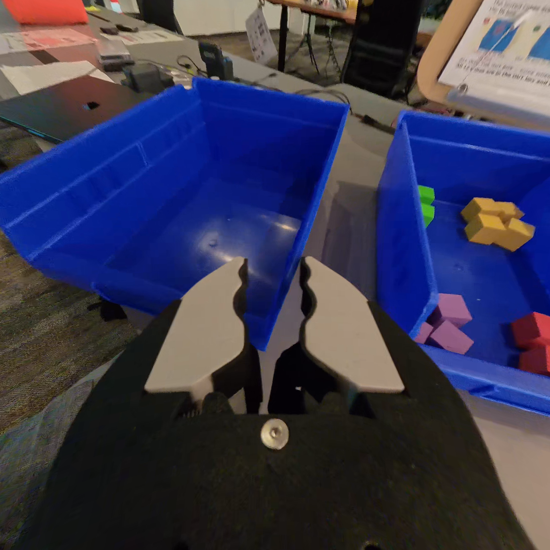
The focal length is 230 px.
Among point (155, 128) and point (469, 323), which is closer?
point (469, 323)

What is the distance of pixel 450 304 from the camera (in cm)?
20.7

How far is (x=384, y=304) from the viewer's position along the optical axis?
8.04 inches

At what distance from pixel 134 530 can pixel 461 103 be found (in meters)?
0.495

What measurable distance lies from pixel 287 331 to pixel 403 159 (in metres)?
0.198

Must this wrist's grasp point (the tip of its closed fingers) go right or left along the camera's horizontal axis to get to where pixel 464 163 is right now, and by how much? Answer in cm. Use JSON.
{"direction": "right", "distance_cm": 24.8}

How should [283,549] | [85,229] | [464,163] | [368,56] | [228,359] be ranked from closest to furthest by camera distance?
[283,549]
[228,359]
[85,229]
[464,163]
[368,56]

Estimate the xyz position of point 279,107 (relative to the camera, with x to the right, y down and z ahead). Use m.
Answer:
(0.006, -0.217, 0.299)

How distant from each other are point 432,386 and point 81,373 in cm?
111.5

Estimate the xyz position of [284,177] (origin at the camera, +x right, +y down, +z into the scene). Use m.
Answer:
(0.014, -0.152, 0.359)

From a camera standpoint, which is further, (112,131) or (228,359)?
(112,131)

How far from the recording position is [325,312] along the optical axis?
0.288 ft

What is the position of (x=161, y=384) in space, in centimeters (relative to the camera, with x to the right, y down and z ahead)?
(-3.1, 3.0, 6.3)

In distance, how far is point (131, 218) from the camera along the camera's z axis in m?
0.260

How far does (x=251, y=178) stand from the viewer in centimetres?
35.2

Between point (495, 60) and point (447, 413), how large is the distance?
1.550ft

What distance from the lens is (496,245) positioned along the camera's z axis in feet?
0.968

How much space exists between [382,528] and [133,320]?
0.739 ft

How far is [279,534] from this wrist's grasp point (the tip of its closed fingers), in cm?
11.8

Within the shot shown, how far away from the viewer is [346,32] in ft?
14.508

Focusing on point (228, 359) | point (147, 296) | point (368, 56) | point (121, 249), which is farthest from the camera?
point (368, 56)

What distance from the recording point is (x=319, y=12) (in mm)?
2075

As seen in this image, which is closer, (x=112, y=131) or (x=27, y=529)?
(x=27, y=529)

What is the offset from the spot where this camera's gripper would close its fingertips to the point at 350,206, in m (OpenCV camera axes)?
(0.107, -0.089, 0.183)

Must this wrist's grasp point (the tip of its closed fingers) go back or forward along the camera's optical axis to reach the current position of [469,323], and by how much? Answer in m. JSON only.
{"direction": "forward", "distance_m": 0.082}

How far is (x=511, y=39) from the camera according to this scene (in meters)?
0.294

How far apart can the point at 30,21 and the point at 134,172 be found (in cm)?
157.0
